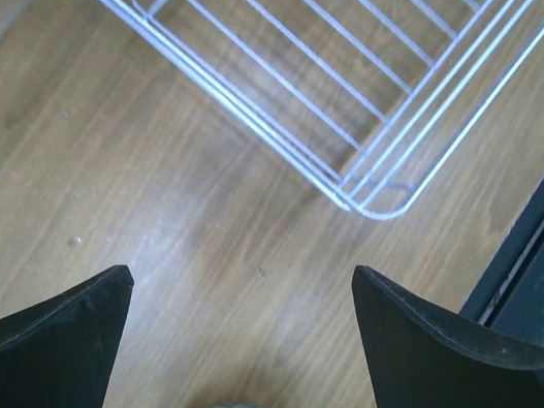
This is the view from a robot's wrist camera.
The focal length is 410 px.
From the lens, pixel (392, 302) is about 10.6 cm away.
Taking depth into account, pixel (226, 171) and pixel (392, 302) are 24.0 cm apart.
Pixel (116, 151) lies at a distance from pixel (457, 199) of about 28.8 cm.
